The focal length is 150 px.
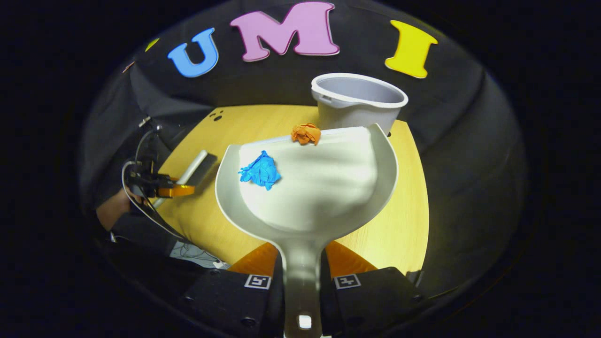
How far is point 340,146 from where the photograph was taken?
0.536 ft

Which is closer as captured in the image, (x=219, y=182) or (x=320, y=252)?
(x=320, y=252)

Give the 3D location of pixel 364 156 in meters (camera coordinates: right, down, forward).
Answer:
(0.069, -0.021, 0.154)

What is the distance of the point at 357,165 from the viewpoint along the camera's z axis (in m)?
0.152

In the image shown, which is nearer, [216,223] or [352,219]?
[352,219]

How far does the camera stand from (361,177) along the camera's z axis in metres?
0.146

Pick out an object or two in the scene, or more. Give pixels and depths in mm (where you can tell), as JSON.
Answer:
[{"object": "orange crumpled paper scrap", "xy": [305, 133], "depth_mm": 168}, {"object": "desktop", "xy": [404, 225]}, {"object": "blue crumpled paper ball", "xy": [259, 171], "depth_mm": 167}, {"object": "broom", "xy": [195, 170], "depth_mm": 255}, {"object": "bin", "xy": [359, 101]}, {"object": "dustpan", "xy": [324, 188], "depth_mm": 150}]

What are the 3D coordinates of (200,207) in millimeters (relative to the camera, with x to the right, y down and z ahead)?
(-229, 90, 277)

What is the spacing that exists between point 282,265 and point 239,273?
0.100 ft

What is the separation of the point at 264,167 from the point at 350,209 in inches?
4.20

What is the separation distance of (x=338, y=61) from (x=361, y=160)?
347 millimetres

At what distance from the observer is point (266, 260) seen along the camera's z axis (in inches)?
3.38

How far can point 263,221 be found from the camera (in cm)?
14.2

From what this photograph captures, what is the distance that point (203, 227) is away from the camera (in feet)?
0.817

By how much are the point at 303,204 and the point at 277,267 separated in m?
0.077

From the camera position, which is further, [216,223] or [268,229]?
[216,223]

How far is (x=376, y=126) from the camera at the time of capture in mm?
151

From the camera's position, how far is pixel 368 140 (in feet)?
0.527
